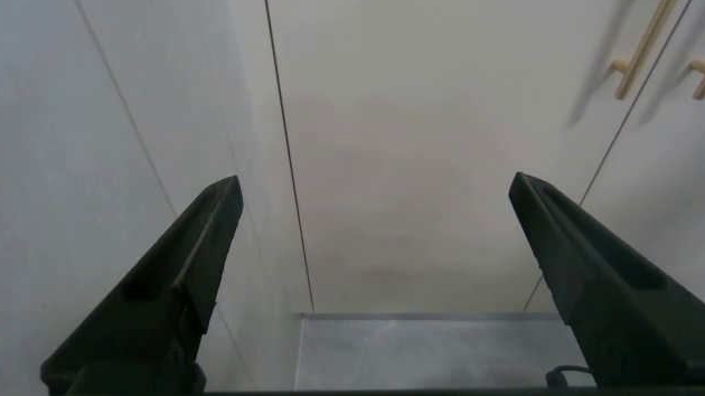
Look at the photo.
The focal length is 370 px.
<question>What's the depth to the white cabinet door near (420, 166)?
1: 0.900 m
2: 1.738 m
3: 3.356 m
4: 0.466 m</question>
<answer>4</answer>
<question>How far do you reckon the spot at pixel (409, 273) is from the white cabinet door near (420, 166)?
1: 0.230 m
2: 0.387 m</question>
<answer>1</answer>
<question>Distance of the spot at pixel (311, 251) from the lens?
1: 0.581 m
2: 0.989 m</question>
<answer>1</answer>
